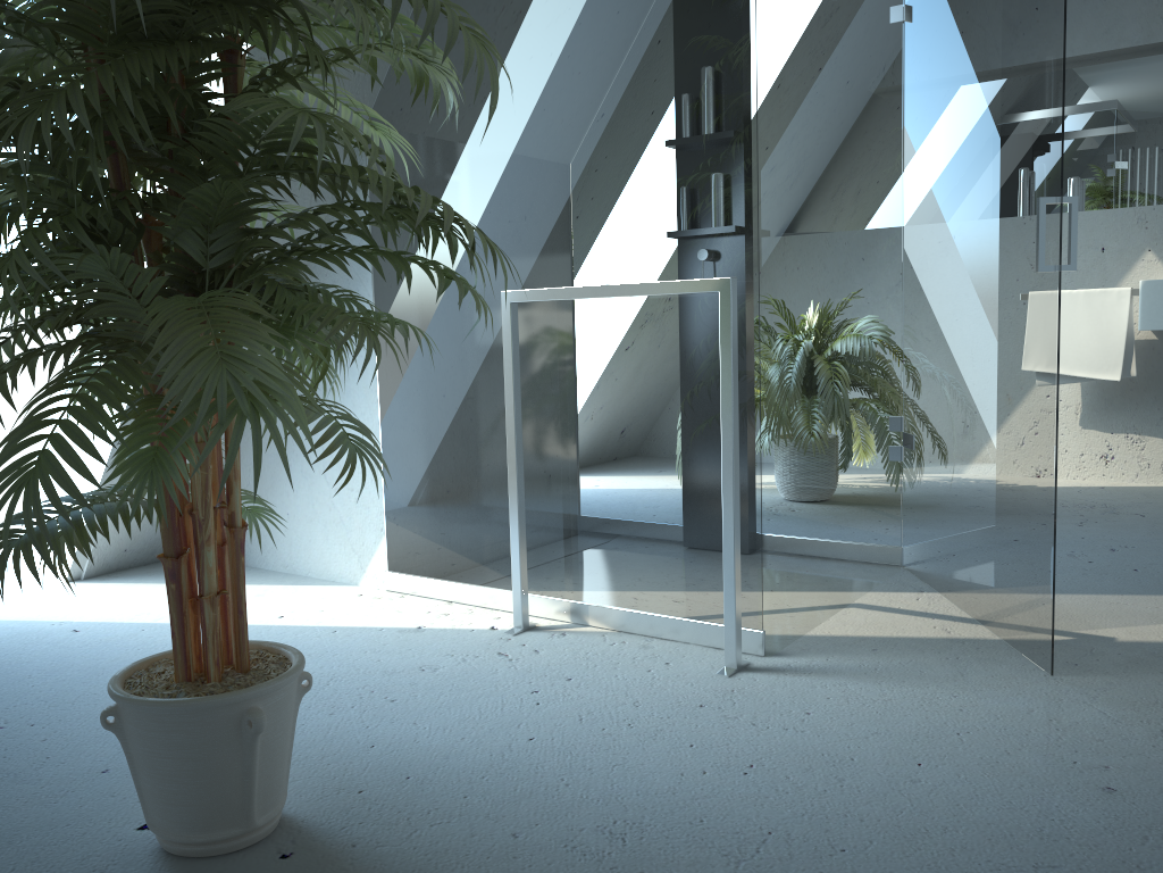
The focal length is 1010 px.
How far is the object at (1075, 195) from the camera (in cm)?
461.4
